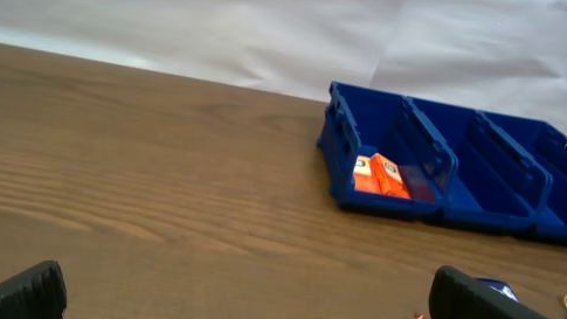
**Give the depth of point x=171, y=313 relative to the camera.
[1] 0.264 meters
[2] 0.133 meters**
1

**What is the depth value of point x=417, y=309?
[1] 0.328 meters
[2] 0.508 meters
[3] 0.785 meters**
1

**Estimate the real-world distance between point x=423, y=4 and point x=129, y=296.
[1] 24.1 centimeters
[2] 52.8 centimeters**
2

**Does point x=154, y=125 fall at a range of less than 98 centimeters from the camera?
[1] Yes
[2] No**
1

